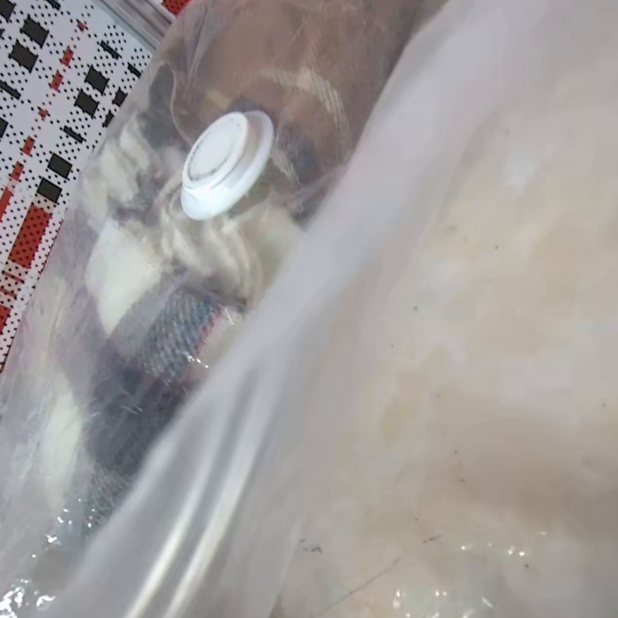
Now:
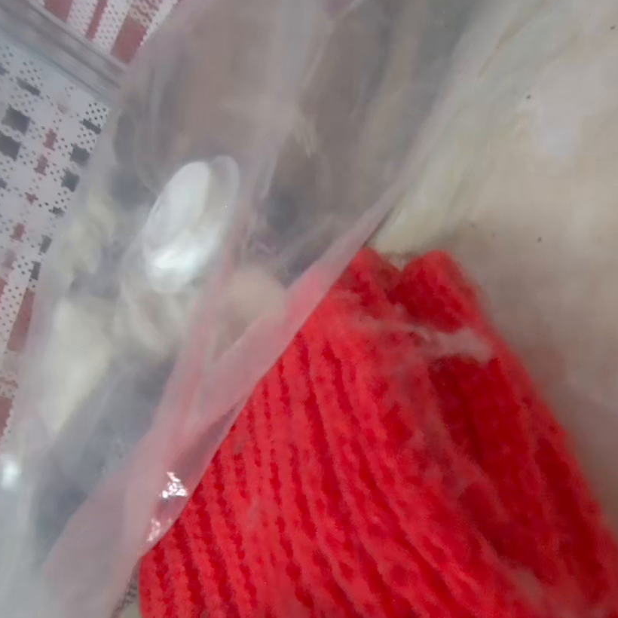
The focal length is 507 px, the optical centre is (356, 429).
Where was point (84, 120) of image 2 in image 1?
[101, 41]
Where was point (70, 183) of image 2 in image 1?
[84, 105]
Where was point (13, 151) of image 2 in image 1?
[30, 63]
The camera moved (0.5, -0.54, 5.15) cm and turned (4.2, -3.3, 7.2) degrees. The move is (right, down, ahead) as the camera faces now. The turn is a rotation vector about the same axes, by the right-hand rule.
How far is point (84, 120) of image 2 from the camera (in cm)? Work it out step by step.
Match in image 1: (101, 41)
Lens distortion: small, but non-square pixels can throw off triangulation
Depth by eye: about 60.4 cm
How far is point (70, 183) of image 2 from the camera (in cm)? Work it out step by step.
Match in image 1: (84, 105)
Lens distortion: small, but non-square pixels can throw off triangulation
Depth by eye: about 59.9 cm
